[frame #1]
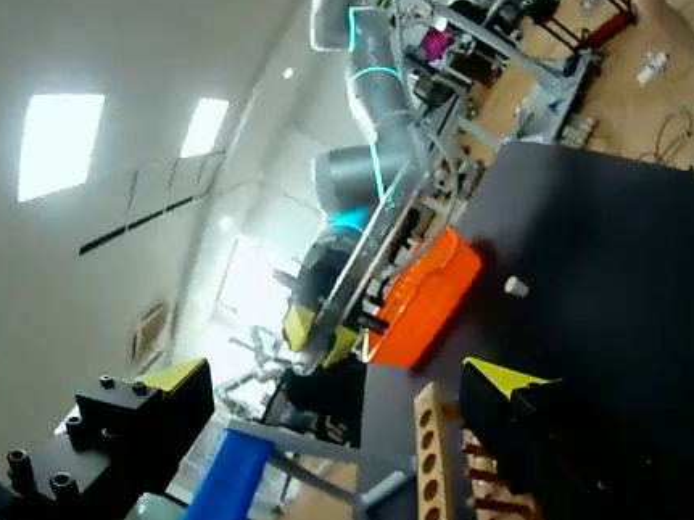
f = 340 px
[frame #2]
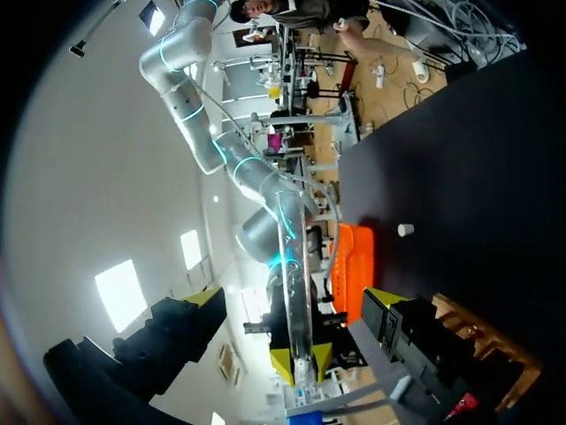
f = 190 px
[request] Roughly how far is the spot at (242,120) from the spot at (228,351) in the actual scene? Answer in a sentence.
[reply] My estimate is 625.5 centimeters.
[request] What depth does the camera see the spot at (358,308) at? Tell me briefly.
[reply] Maybe 45.9 centimeters.
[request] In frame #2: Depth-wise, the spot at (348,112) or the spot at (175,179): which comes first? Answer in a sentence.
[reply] That would be the spot at (348,112).
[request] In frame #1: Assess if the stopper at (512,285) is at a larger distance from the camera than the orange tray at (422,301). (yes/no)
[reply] No.
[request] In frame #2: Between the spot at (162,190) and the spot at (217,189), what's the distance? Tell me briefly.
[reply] Estimated: 230.0 centimeters.
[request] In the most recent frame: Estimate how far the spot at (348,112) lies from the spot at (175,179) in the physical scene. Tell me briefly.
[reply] 272.0 centimeters
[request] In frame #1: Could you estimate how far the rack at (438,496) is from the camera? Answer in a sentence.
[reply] The rack at (438,496) sits about 23.0 centimeters away.
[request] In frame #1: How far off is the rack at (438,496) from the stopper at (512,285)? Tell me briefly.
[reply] Approximately 27.4 centimeters.
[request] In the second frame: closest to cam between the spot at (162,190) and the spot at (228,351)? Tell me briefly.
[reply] the spot at (162,190)
